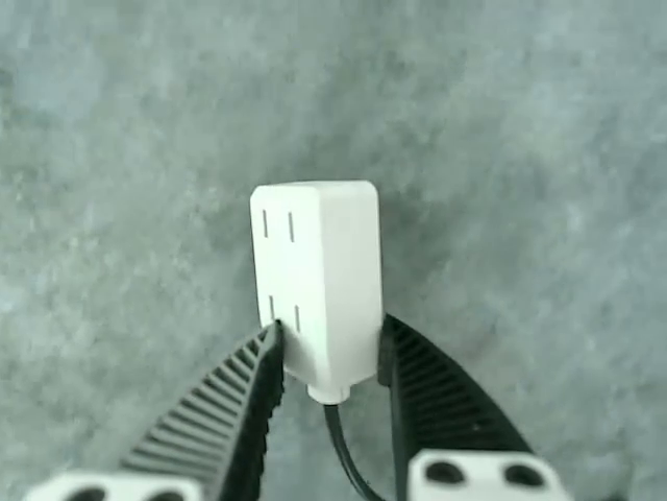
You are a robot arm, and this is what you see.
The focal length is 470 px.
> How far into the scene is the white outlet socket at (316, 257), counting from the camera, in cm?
10.5
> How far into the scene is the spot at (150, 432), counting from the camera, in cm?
8.5
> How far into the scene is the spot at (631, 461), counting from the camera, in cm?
15.4
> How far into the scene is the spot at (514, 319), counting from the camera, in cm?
14.3
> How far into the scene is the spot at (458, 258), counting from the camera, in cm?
13.8
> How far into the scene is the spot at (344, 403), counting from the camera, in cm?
13.8
